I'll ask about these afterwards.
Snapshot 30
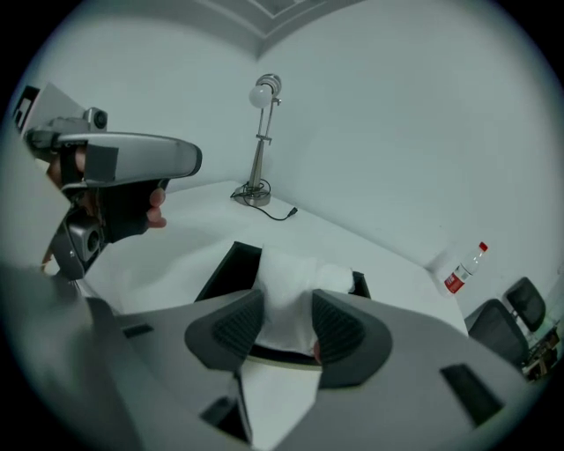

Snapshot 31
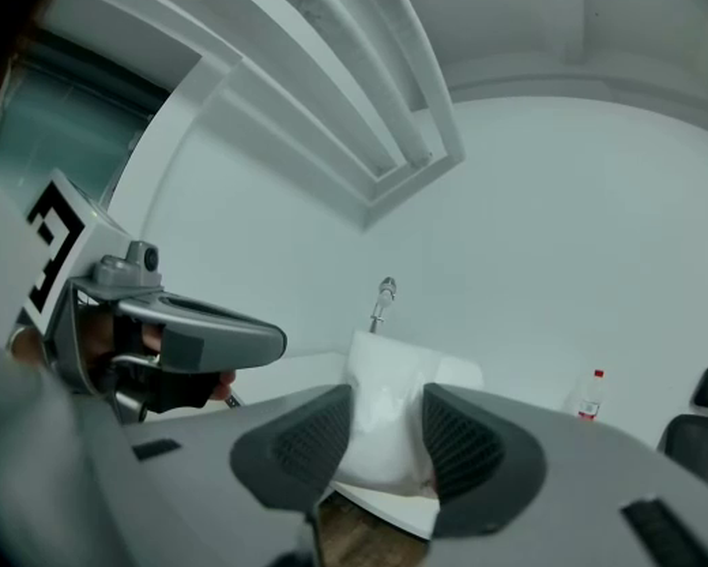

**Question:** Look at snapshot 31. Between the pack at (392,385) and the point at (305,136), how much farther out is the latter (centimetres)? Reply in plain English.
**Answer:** The point at (305,136) is farther by 70cm.

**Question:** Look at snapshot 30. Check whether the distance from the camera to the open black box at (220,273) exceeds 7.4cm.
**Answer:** Yes

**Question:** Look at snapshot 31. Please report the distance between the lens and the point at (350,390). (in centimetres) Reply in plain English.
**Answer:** 11cm or so.

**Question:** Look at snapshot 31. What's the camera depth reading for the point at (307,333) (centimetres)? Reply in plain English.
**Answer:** That's 95cm.

